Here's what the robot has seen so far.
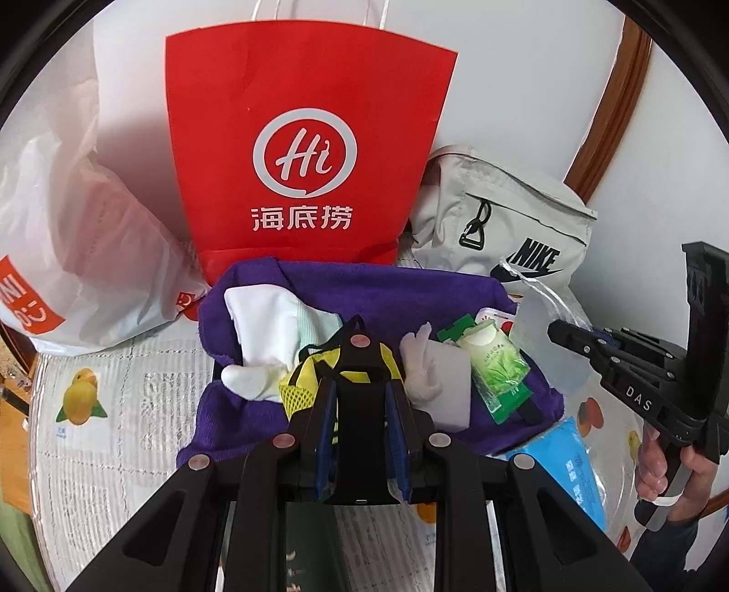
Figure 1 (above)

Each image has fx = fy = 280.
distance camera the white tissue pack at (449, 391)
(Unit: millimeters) 234 mm
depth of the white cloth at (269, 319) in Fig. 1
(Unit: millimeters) 227 mm
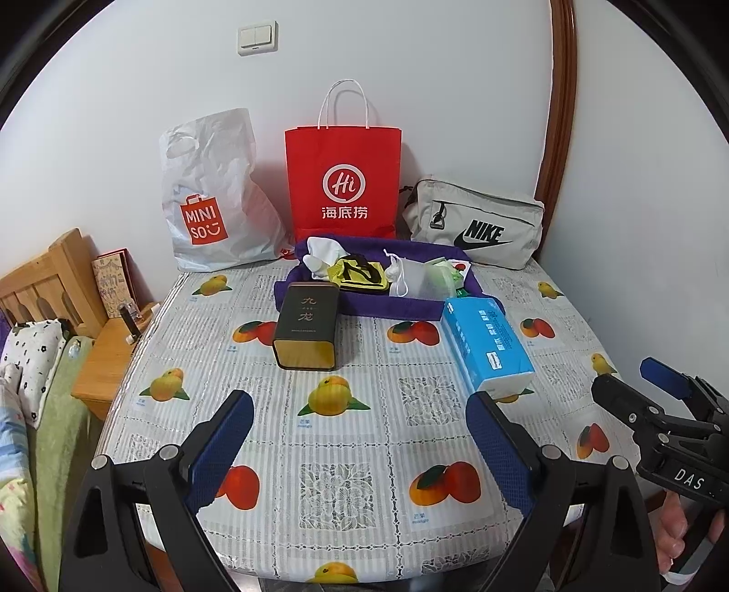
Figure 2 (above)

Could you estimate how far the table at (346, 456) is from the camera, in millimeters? 285 mm
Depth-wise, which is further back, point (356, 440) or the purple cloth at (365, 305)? the purple cloth at (365, 305)
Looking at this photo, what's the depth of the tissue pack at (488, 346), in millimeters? 338 mm
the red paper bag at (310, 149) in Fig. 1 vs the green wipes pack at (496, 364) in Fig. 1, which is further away the green wipes pack
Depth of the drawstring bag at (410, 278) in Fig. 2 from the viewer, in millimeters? 469 mm
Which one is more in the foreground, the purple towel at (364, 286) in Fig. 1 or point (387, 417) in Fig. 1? point (387, 417) in Fig. 1
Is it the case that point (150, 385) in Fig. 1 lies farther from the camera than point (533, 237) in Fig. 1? no
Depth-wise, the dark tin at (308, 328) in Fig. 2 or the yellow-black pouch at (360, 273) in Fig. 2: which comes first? the dark tin
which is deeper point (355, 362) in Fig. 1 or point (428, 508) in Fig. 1 point (428, 508) in Fig. 1
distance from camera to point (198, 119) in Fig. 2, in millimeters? 312 mm
